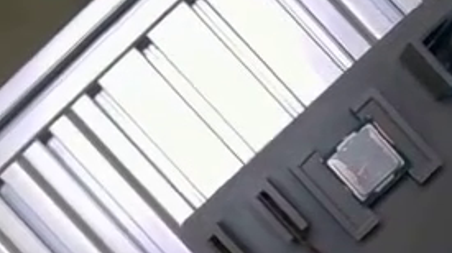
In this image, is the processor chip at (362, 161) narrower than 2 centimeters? No
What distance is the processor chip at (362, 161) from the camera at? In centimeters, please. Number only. 35.7
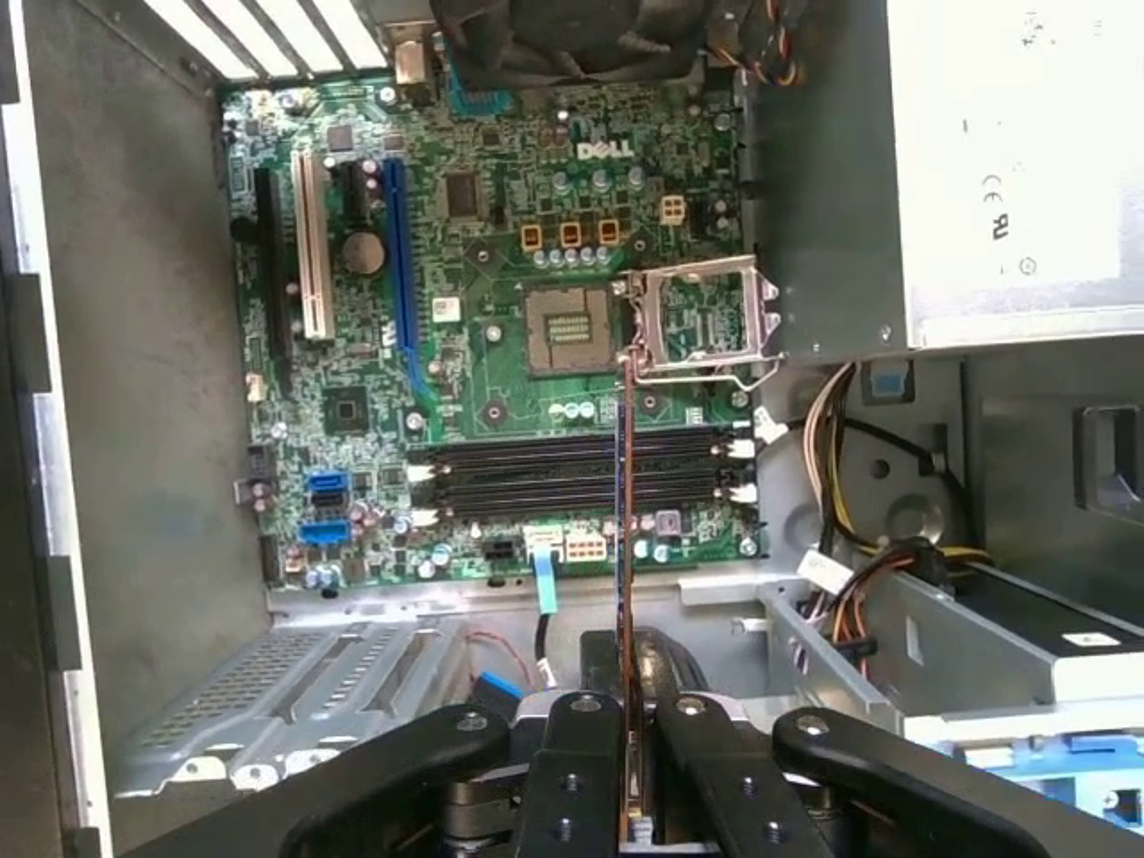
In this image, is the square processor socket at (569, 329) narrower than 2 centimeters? No
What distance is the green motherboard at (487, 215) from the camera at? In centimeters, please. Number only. 33.7
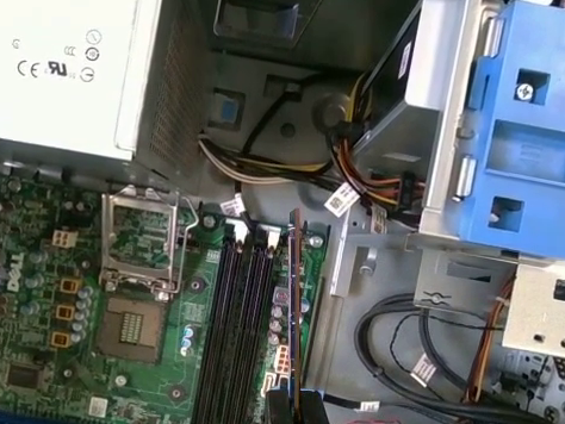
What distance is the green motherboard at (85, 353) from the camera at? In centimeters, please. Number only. 31.7
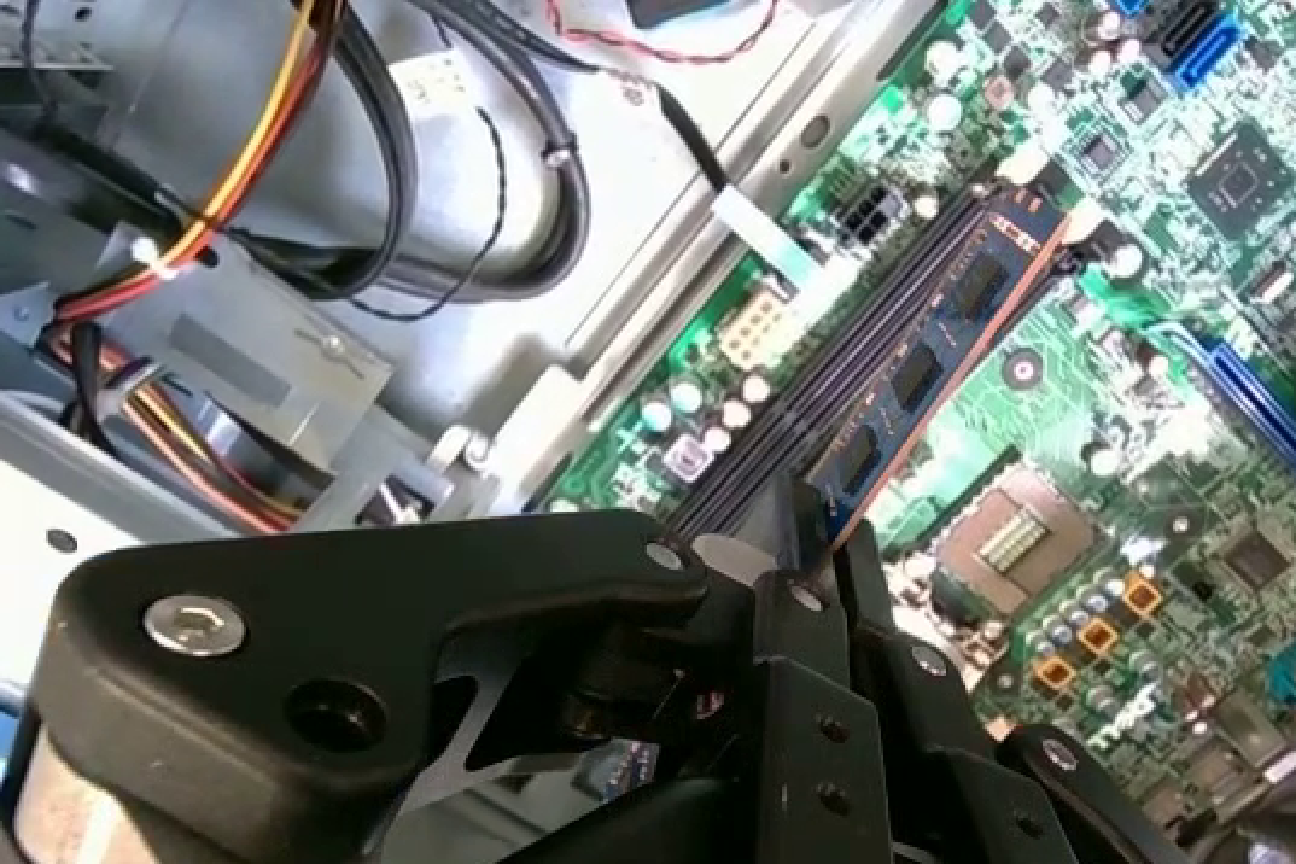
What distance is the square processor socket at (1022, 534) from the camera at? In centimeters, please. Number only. 29.6
